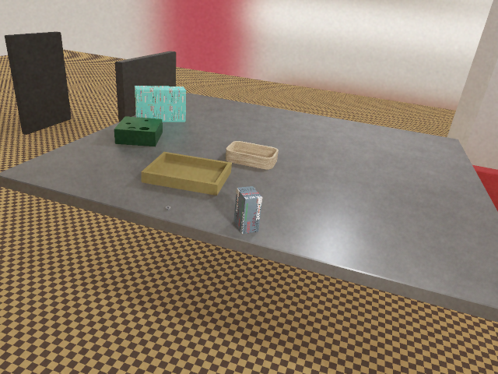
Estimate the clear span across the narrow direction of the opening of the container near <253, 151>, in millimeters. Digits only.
83
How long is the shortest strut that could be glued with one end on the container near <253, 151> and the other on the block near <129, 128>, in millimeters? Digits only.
214
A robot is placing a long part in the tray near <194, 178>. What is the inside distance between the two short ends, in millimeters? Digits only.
170
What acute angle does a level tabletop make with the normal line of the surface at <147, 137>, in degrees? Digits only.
0
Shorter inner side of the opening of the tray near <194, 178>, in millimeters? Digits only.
122
